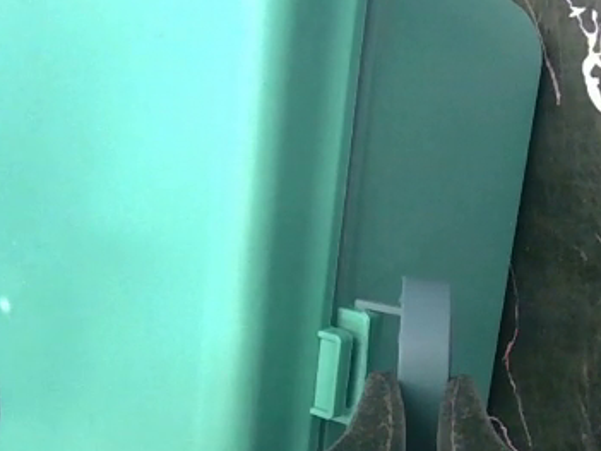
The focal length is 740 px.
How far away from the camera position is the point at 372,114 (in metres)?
0.16

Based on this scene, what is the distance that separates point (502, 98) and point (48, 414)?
14.7 centimetres

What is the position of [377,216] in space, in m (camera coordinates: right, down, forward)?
(0.018, -0.002, 0.170)

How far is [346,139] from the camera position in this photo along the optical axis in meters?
0.16

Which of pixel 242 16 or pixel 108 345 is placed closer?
pixel 242 16

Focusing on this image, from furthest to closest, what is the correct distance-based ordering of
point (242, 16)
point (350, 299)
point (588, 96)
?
point (588, 96), point (350, 299), point (242, 16)

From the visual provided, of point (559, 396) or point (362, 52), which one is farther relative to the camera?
point (559, 396)

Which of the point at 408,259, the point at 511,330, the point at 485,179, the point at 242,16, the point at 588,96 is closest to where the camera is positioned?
the point at 242,16

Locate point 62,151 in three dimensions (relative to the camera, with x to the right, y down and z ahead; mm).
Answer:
(-50, -15, 175)

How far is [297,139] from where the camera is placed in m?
0.15

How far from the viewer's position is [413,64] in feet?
0.57

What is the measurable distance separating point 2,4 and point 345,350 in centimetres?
11.0

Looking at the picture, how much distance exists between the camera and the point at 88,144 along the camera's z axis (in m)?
0.17

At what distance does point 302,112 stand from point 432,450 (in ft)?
0.23

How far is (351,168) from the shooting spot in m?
0.16

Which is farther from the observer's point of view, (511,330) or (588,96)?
(511,330)

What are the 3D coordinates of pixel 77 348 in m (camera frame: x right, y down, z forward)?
(-0.049, 0.028, 0.176)

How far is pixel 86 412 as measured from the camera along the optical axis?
0.577ft

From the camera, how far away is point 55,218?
178 mm

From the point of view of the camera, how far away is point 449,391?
12.6cm

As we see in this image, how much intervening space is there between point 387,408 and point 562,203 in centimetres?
16.5

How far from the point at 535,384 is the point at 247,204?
0.553 feet

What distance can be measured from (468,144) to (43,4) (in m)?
0.11
